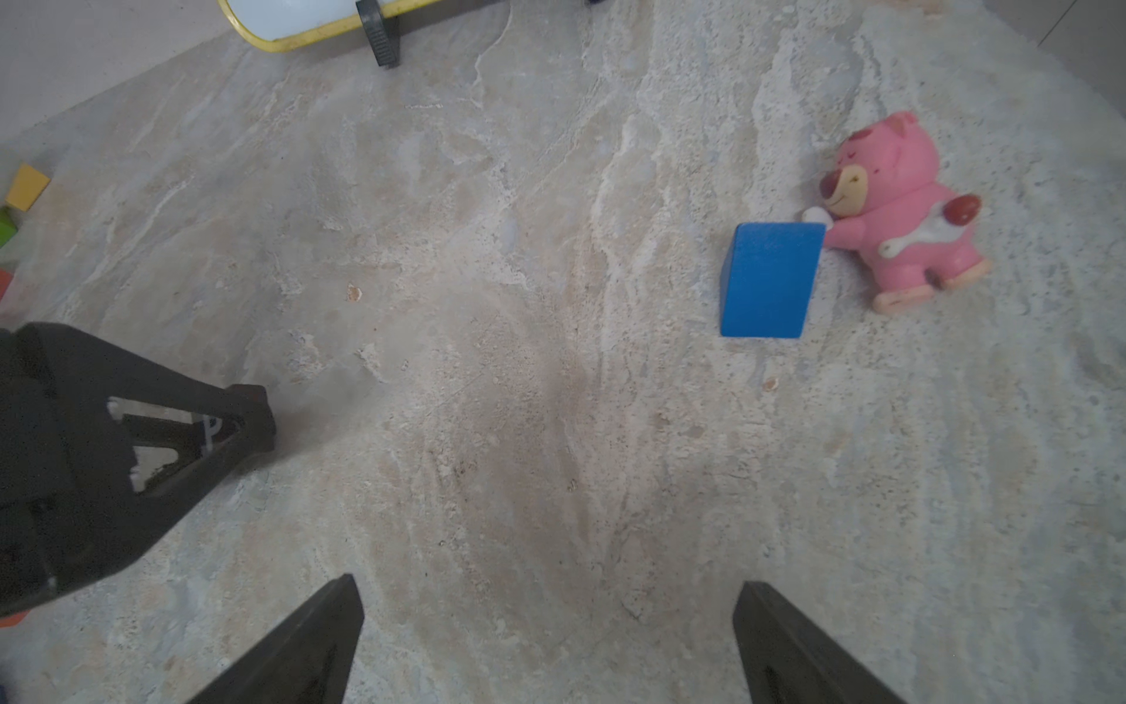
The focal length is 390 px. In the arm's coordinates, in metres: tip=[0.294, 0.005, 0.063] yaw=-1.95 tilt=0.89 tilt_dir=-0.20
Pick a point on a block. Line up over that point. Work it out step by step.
Block: pixel (768, 274)
Where the gripper would land: (581, 585)
Offset right in the picture ≈ 0.079 m
Offset up in the picture ≈ 0.102 m
Picture right, in the arm's axes = (cos(yaw), sin(yaw)) = (cos(-1.95), sin(-1.95)) = (-0.370, -0.929)
Picture up, in the arm's axes = (-sin(yaw), cos(yaw)) = (0.929, -0.370)
Move = offset right * picture right + offset up * picture up = 0.079 * (-0.370, -0.929) + 0.102 * (0.929, -0.370) = (0.066, -0.111) m
Target = tip + move = (0.294, 0.005) + (0.066, -0.111) = (0.360, -0.106) m
Length of the move = sqrt(0.066^2 + (-0.111)^2) = 0.129 m
Lined up before the move (within 0.02 m)? 0.129 >= 0.02, so no
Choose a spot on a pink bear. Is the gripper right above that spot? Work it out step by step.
Pink bear: pixel (905, 221)
Where the gripper would land: (581, 585)
Offset right in the picture ≈ 0.123 m
Offset up in the picture ≈ 0.111 m
Picture right, in the arm's axes = (cos(yaw), sin(yaw)) = (cos(-1.95), sin(-1.95)) = (-0.370, -0.929)
Picture up, in the arm's axes = (-sin(yaw), cos(yaw)) = (0.929, -0.370)
Move = offset right * picture right + offset up * picture up = 0.123 * (-0.370, -0.929) + 0.111 * (0.929, -0.370) = (0.058, -0.155) m
Target = tip + move = (0.294, 0.005) + (0.058, -0.155) = (0.352, -0.150) m
Length of the move = sqrt(0.058^2 + (-0.155)^2) = 0.165 m
Lined up (within 0.02 m)? 0.165 >= 0.02, so no
